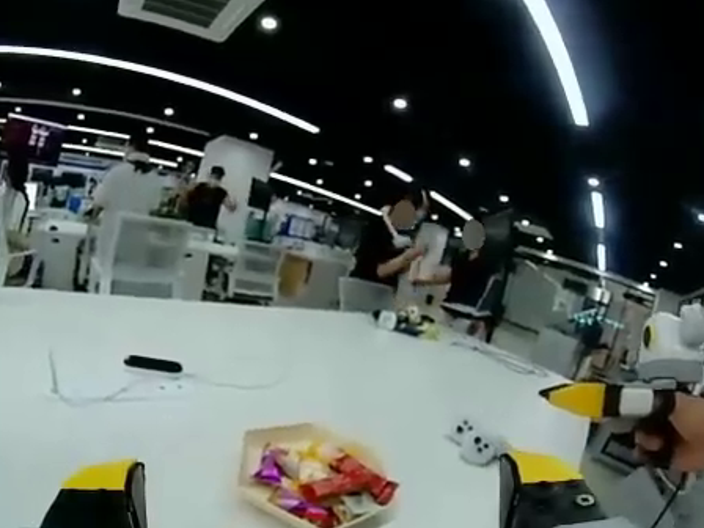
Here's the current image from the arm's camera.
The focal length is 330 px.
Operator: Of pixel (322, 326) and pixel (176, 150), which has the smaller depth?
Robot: pixel (322, 326)
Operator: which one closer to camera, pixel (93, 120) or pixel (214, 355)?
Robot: pixel (214, 355)
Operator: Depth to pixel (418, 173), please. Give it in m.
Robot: approx. 5.35 metres
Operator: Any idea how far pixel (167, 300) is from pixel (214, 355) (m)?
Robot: approx. 0.43 metres
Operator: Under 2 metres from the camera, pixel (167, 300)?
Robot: yes
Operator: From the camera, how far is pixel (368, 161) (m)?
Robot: approx. 5.41 metres
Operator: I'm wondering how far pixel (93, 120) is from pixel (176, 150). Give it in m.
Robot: approx. 1.72 metres
